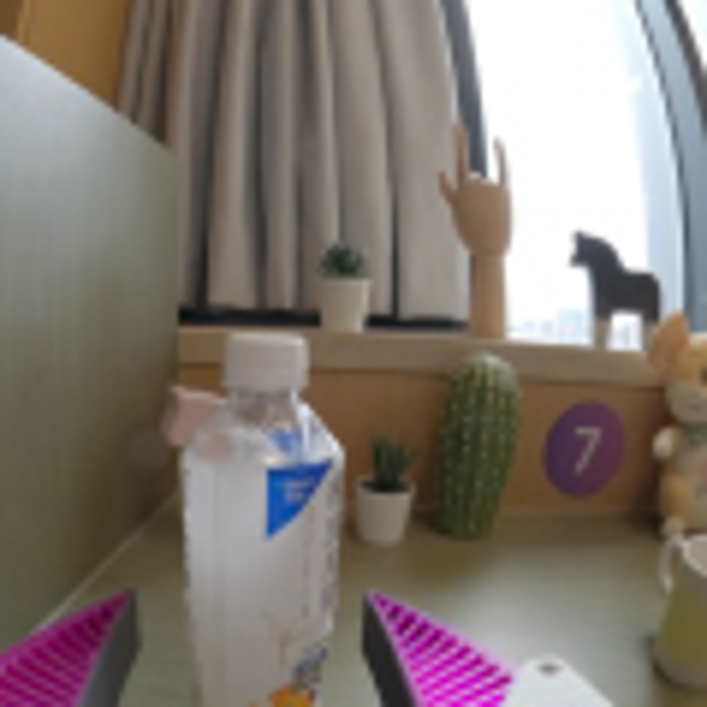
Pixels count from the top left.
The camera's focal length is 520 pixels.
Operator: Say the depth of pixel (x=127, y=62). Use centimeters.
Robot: 88.0 cm.
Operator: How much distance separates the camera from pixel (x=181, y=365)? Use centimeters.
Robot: 59.4 cm.
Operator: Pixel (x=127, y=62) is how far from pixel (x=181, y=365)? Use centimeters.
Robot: 72.8 cm.
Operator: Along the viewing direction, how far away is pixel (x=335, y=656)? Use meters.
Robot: 0.312 m.
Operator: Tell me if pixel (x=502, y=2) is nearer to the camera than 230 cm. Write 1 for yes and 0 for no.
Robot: 1
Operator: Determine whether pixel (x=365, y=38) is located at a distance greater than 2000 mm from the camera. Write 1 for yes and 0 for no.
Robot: 0
